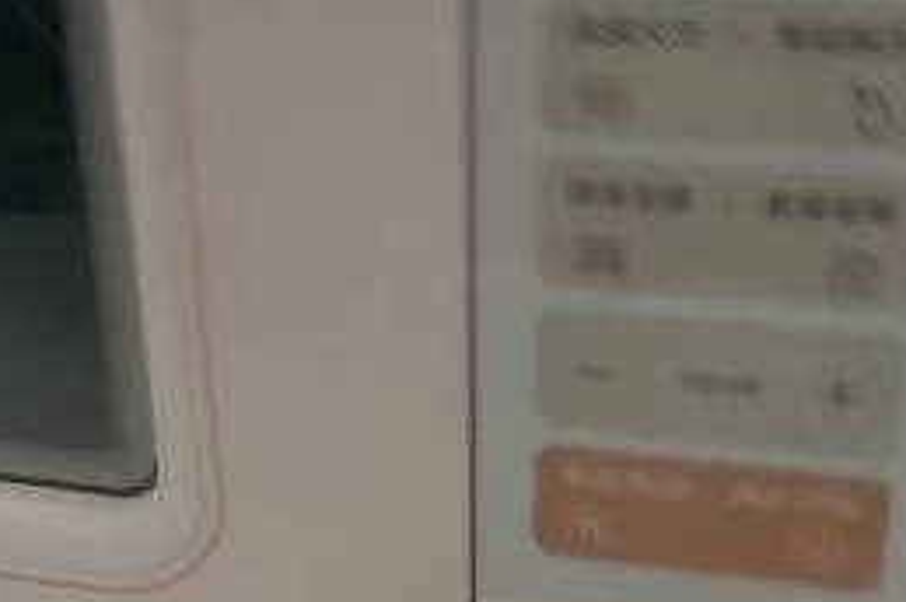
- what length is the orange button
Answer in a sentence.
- Based on the photo, the length of the orange button is estimated at 58 mm.
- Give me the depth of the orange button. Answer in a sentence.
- Seen from the camera, the orange button lies at a depth of 237 mm.
